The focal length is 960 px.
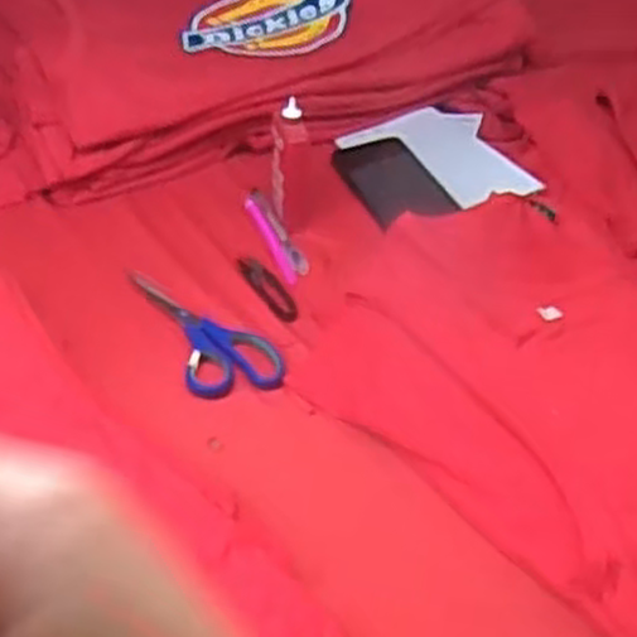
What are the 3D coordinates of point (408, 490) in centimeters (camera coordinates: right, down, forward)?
(6.3, 12.1, 67.4)

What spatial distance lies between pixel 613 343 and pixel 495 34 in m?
0.513

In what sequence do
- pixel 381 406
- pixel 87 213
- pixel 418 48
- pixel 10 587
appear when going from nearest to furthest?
pixel 10 587
pixel 381 406
pixel 87 213
pixel 418 48

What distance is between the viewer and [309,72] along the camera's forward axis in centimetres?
106.6

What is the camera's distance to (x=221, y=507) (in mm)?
621

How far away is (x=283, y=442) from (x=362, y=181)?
40.4cm

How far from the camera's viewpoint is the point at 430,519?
0.655m

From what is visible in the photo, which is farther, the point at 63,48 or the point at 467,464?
the point at 63,48

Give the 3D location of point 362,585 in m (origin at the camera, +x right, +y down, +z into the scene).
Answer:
(0.028, 0.169, 0.599)

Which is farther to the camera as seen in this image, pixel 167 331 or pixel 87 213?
pixel 87 213

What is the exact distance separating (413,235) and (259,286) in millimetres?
148

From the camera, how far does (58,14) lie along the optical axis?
969 millimetres

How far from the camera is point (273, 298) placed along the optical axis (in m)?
0.842

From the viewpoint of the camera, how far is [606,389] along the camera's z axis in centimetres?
70.0

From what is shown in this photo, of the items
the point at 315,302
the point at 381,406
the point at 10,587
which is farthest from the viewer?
the point at 315,302

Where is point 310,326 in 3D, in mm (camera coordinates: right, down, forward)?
(-7, 7, 818)

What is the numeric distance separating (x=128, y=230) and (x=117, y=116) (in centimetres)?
11.5

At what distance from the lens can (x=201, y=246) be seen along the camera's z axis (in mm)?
897

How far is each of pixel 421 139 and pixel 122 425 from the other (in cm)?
51.4

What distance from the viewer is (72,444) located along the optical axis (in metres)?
0.656

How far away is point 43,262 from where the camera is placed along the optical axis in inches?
32.72

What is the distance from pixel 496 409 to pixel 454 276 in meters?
0.122

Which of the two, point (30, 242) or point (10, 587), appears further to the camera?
point (30, 242)
